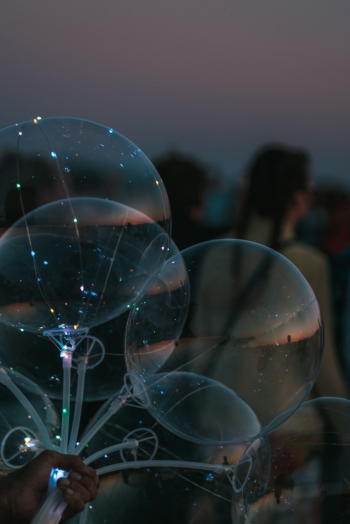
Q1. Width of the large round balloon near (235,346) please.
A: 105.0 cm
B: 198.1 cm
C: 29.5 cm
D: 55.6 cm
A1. C

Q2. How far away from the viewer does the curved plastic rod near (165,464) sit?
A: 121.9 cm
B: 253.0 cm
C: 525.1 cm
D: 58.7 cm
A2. A

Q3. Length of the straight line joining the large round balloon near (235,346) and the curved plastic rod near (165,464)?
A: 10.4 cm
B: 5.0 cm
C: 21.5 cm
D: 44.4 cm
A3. C

